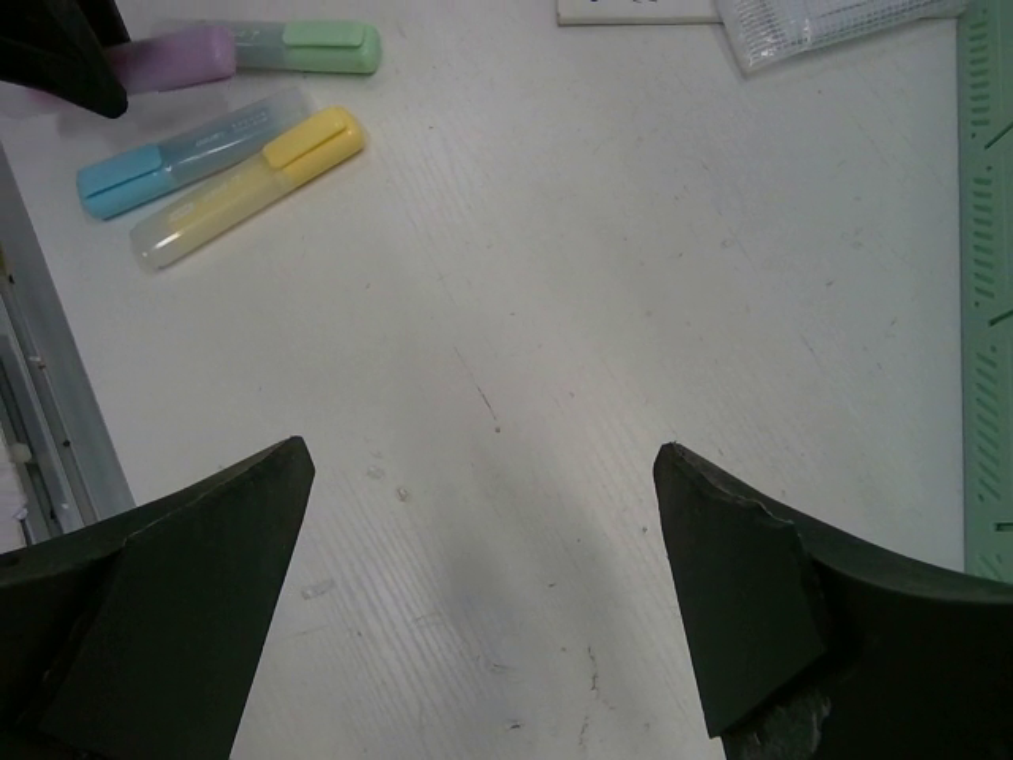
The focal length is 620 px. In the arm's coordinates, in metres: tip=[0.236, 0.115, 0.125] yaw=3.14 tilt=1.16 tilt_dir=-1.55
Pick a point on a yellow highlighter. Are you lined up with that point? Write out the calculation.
Yellow highlighter: pixel (328, 138)
Going straight down, the gripper lands at: (504, 501)
Offset right in the picture ≈ -0.082 m
Offset up in the picture ≈ 0.165 m
Picture right, in the arm's axes = (cos(yaw), sin(yaw)) = (cos(3.14), sin(3.14)) = (-1.000, 0.002)
Picture up, in the arm's axes = (-sin(yaw), cos(yaw)) = (-0.002, -1.000)
Move = offset right × picture right + offset up × picture up = -0.082 × (-1.000, 0.002) + 0.165 × (-0.002, -1.000) = (0.082, -0.165) m
New position = tip + move = (0.236, 0.115) + (0.082, -0.165) = (0.318, -0.050) m
Length of the move = √(0.082² + (-0.165)²) = 0.184 m
Lined up (within 0.02 m)? 0.184 ≥ 0.02, so no
